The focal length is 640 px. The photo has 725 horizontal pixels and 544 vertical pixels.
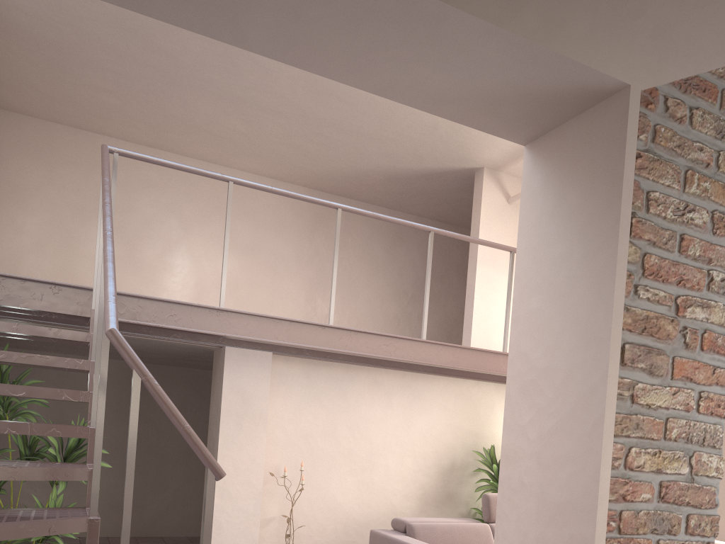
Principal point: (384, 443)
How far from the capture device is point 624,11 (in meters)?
1.48

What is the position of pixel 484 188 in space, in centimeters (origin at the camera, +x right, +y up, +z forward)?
(105, 266, 670)

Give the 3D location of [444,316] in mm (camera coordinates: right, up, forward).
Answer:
(809, 1696, 8554)

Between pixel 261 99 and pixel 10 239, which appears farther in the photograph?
pixel 10 239

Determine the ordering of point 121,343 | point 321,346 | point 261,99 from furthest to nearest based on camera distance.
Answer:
point 261,99
point 321,346
point 121,343

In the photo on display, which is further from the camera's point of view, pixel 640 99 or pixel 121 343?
pixel 121 343

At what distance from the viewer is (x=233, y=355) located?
5.31m

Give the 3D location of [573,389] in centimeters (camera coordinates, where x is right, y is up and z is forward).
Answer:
(47, 13, 160)

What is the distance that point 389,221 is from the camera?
5334mm

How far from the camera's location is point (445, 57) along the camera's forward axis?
1.45 m

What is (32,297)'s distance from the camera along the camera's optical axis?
419 cm

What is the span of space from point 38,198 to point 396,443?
4.31m

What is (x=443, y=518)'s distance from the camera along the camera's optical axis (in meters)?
5.60

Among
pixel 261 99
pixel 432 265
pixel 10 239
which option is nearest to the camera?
pixel 261 99

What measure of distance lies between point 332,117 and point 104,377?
4215 millimetres

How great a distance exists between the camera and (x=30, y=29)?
192 inches

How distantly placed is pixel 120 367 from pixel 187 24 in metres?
6.47

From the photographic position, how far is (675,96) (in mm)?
1579

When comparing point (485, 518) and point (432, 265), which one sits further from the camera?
point (432, 265)

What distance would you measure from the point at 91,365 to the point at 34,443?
162cm

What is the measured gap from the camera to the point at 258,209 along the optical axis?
7.37m

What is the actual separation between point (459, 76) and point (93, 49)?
16.1ft

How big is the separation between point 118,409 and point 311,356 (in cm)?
286
